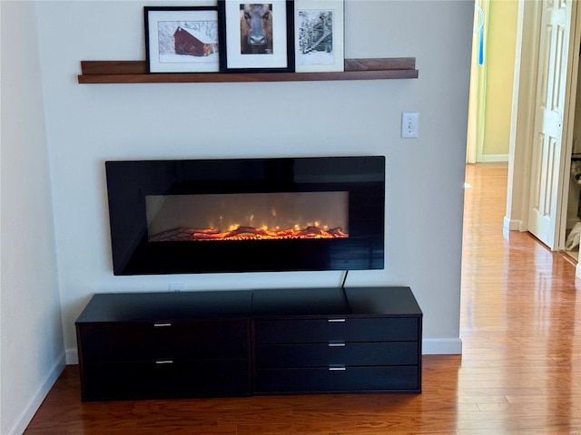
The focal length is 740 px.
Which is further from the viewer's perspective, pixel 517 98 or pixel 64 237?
pixel 517 98

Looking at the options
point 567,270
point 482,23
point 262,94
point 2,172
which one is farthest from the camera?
point 482,23

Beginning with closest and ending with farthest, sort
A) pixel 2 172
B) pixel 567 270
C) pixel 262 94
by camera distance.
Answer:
pixel 2 172
pixel 262 94
pixel 567 270

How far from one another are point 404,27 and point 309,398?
5.56 feet

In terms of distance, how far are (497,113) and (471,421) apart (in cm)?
607

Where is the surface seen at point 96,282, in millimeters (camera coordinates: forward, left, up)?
(3482, 913, -306)

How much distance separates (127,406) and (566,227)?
12.0 feet

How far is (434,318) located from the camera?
3.62m

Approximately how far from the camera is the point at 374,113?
336 centimetres

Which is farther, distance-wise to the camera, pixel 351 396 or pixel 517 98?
pixel 517 98

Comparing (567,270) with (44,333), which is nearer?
(44,333)

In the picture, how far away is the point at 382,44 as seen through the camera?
130 inches

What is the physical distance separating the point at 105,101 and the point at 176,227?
65 centimetres

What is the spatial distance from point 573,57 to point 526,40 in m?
0.54

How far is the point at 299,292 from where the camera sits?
3.48 metres

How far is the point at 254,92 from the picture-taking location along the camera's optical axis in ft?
10.9

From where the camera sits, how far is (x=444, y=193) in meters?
3.46

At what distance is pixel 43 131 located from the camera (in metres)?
3.27

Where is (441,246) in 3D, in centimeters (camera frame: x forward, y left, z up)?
(352, -72, -14)

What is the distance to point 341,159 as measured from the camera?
10.9ft

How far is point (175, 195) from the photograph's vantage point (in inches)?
132

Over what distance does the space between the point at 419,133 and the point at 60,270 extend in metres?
1.79

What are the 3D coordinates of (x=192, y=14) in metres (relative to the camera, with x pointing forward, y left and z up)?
(3.20, 0.43, 0.88)
